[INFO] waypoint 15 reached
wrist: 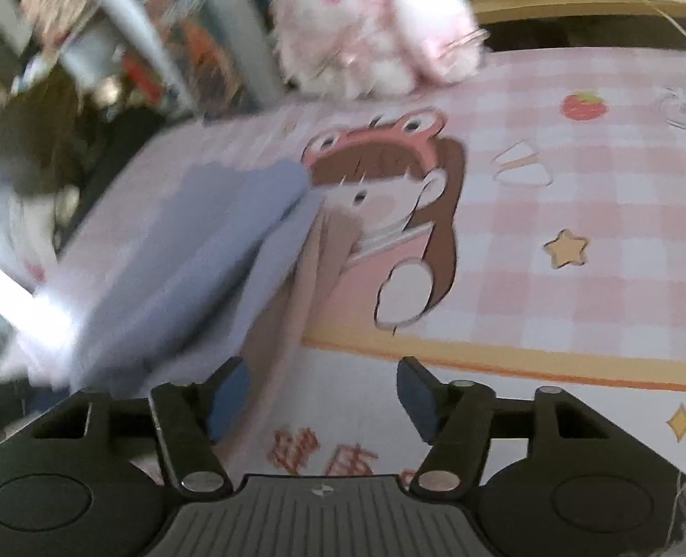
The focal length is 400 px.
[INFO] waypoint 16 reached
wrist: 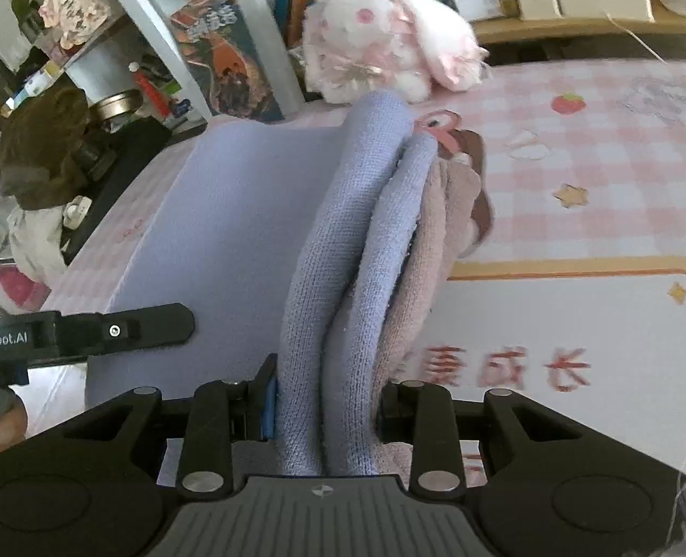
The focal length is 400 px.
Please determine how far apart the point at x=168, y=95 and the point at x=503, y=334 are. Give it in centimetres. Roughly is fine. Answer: About 78 centimeters, straight-line.
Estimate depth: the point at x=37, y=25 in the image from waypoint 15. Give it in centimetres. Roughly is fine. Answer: Roughly 47 centimeters.
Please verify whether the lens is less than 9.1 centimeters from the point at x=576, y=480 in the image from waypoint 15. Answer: Yes.
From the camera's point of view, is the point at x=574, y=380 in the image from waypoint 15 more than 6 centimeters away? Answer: Yes.
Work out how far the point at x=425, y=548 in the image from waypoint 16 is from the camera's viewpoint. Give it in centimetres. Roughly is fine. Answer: Roughly 4 centimeters.
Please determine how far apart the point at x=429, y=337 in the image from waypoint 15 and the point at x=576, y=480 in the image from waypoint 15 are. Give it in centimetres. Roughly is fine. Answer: It comes to 15 centimeters.
